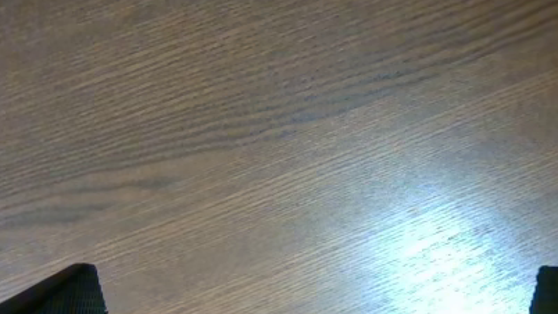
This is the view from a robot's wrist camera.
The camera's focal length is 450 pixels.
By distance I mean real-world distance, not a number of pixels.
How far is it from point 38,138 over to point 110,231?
roughly 6.3 centimeters

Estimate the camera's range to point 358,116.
roughly 25.7 centimeters

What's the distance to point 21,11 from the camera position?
roughly 23.1 centimeters

